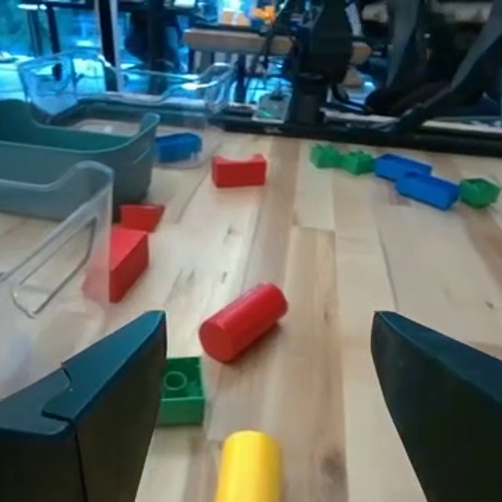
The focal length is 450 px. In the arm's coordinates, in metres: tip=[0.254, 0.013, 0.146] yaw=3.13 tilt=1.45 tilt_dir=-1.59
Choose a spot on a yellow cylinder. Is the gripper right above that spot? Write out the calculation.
Yellow cylinder: pixel (248, 467)
Going straight down, the gripper lands: below the image
Error right in the image ≈ 0.002 m
Error up in the image ≈ 0.041 m
Image right, in the arm's axes = (cos(yaw), sin(yaw)) = (cos(3.13), sin(3.13)) = (-1.000, 0.012)
Image up, in the arm's axes = (-sin(yaw), cos(yaw)) = (-0.012, -1.000)
Move = error right * image right + error up * image up = 0.002 * (-1.000, 0.012) + 0.041 * (-0.012, -1.000) = (-0.002, -0.041) m
Goal = tip + move = (0.254, 0.013) + (-0.002, -0.041) = (0.252, -0.028) m
Length of the move = sqrt((-0.002)^2 + (-0.041)^2) = 0.041 m
Lined up (within 0.02 m)? 0.041 >= 0.02, so no
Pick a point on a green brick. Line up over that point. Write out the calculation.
Green brick: pixel (181, 391)
Going straight down, the gripper lands: below the image
Error right in the image ≈ -0.032 m
Error up in the image ≈ 0.094 m
Image right, in the arm's axes = (cos(yaw), sin(yaw)) = (cos(3.13), sin(3.13)) = (-1.000, 0.012)
Image up, in the arm's axes = (-sin(yaw), cos(yaw)) = (-0.012, -1.000)
Move = error right * image right + error up * image up = -0.032 * (-1.000, 0.012) + 0.094 * (-0.012, -1.000) = (0.031, -0.094) m
Goal = tip + move = (0.254, 0.013) + (0.031, -0.094) = (0.285, -0.081) m
Length of the move = sqrt(0.031^2 + (-0.094)^2) = 0.099 m
Already lined up (within 0.02 m)? 0.099 >= 0.02, so no
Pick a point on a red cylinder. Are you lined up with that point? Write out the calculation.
Red cylinder: pixel (243, 321)
Going straight down, the gripper lands: below the image
Error right in the image ≈ 0.001 m
Error up in the image ≈ 0.145 m
Image right, in the arm's axes = (cos(yaw), sin(yaw)) = (cos(3.13), sin(3.13)) = (-1.000, 0.012)
Image up, in the arm's axes = (-sin(yaw), cos(yaw)) = (-0.012, -1.000)
Move = error right * image right + error up * image up = 0.001 * (-1.000, 0.012) + 0.145 * (-0.012, -1.000) = (-0.003, -0.145) m
Goal = tip + move = (0.254, 0.013) + (-0.003, -0.145) = (0.251, -0.132) m
Length of the move = sqrt((-0.003)^2 + (-0.145)^2) = 0.145 m
Lined up (within 0.02 m)? 0.145 >= 0.02, so no
